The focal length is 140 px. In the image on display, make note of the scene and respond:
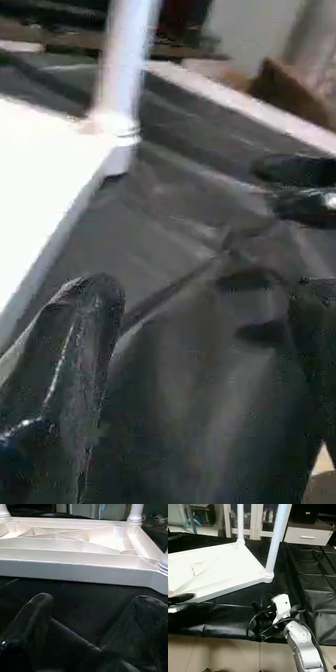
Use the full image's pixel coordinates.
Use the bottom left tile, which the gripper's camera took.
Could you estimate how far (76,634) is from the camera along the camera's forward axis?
154mm

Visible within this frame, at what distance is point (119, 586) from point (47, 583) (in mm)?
123

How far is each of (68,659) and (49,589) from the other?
123 millimetres

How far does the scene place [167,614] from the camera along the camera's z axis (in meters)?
0.070

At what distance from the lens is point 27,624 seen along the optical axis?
0.062 meters

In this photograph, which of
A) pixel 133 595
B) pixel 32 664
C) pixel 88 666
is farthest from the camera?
pixel 133 595

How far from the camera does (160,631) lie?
0.232 ft

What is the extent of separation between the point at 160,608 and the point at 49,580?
20.2cm

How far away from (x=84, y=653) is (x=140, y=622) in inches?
2.79

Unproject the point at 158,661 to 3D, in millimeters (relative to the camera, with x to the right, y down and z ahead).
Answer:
(40, 40, 73)

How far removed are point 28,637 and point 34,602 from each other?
0.075 feet

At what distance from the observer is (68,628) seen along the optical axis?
0.162 meters

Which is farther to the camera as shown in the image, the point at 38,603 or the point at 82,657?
the point at 82,657

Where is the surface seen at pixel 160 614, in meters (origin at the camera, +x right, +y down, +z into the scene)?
(0.040, 0.014, 0.072)

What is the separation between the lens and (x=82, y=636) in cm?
15.1

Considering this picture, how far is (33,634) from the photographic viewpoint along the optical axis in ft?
0.211

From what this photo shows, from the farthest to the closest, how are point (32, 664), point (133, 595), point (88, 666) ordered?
point (133, 595), point (88, 666), point (32, 664)

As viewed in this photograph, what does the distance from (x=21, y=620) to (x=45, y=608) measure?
1.7cm

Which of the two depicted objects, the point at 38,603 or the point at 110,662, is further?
the point at 110,662

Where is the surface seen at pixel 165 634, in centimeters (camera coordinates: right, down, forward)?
(4.0, 2.3, 6.8)

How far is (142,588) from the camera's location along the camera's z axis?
0.222 meters

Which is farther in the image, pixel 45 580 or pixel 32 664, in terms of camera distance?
pixel 45 580

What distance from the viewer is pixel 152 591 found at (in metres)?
0.217
